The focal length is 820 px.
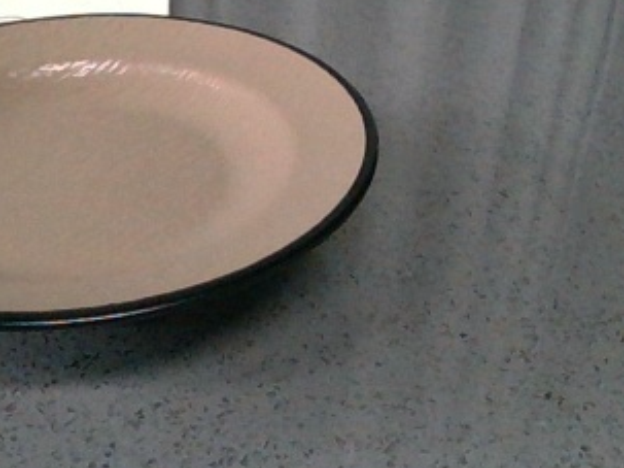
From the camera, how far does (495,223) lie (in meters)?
0.349

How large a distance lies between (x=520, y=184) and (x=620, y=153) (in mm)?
66

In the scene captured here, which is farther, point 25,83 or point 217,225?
point 25,83

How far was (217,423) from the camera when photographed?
245 millimetres

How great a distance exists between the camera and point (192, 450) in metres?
0.235

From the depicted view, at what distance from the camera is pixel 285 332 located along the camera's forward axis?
280 mm

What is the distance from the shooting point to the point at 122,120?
1.162 ft

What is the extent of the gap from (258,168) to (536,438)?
0.449 feet

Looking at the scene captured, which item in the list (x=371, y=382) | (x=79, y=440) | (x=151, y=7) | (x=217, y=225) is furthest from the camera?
(x=151, y=7)

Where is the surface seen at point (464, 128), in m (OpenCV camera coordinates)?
(0.076, -0.053, 0.422)

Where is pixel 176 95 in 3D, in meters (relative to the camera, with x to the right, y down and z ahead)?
(-0.061, -0.062, 0.362)

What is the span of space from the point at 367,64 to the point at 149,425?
30.3 cm

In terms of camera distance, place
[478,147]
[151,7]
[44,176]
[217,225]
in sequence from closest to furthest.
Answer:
[217,225], [44,176], [478,147], [151,7]

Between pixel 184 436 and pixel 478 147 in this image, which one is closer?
pixel 184 436

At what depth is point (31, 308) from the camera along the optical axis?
21.3cm

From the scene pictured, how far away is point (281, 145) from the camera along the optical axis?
0.319 meters

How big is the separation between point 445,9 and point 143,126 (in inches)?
12.09

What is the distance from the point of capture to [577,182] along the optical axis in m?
0.383

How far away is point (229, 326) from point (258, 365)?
0.021 metres

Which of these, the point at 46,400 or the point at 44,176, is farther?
the point at 44,176

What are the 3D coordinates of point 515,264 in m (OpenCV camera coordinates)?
(0.077, 0.011, 0.324)

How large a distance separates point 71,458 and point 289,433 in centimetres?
6.3

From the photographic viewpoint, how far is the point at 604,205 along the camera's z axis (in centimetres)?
36.8
